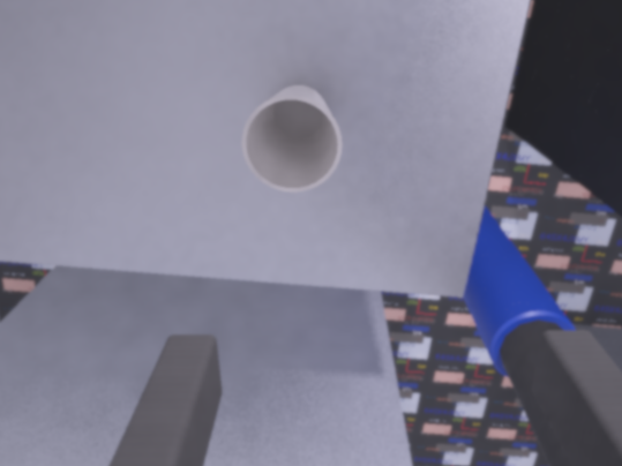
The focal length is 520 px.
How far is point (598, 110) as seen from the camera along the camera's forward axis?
88.7 cm

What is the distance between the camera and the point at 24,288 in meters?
1.586

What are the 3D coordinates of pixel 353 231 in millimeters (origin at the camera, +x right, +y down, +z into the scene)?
(42, -2, 503)

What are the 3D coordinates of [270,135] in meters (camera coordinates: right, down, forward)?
(-0.034, -0.082, 0.429)

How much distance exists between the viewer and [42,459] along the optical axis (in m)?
0.718

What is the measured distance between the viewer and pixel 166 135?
46.6 centimetres

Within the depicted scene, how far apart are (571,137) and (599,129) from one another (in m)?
0.094

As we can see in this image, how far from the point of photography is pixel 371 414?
0.832 m

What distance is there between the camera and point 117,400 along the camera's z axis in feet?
2.691

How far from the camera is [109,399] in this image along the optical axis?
82.1 centimetres

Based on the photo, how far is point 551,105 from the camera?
3.505 ft
